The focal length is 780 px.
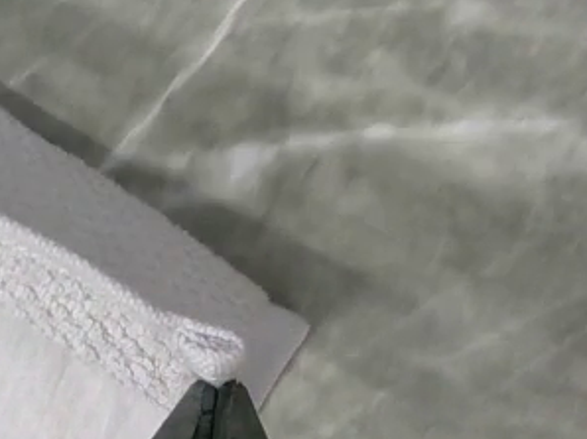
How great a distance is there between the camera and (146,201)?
215 mm

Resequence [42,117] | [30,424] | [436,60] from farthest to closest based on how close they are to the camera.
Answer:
[30,424] > [42,117] > [436,60]

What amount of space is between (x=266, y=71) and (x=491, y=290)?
0.081 metres

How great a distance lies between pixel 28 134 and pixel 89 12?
38mm

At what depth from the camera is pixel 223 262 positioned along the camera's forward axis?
0.694ft

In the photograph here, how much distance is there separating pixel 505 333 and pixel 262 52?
97 millimetres

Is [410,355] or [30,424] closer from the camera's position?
[410,355]

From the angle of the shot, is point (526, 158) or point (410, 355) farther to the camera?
point (410, 355)

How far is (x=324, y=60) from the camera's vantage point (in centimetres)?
19.6

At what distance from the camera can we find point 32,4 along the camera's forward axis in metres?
0.205

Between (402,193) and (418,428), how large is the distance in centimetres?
7.0

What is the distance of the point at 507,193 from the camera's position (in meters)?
0.198

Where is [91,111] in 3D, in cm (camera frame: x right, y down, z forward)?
(-5.5, -2.9, 21.1)

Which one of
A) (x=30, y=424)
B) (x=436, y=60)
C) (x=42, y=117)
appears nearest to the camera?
(x=436, y=60)

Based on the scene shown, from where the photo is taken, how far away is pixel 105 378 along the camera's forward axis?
22.5 centimetres

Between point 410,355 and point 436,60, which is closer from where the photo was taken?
point 436,60

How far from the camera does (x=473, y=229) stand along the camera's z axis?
202 millimetres

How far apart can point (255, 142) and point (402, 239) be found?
0.151 feet

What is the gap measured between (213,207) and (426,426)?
0.087 metres

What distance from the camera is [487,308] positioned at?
0.208 metres

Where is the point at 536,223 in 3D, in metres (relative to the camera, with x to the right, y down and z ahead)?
(0.061, 0.001, 0.199)

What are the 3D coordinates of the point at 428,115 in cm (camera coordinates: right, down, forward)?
(3.3, -2.5, 19.6)

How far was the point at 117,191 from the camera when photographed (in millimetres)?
213
